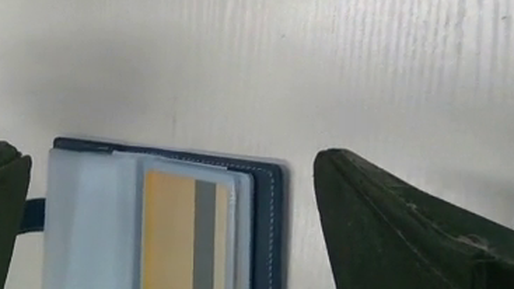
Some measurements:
Query: For the pale bluish sleeve near (84, 237) to end up horizontally centred in the image, which way sideways does it need to move?
Result: Right.
Query: What horizontal direction in the frame should the holder near (266, 275) be shifted so that it lines up with the gripper?
Result: Left.
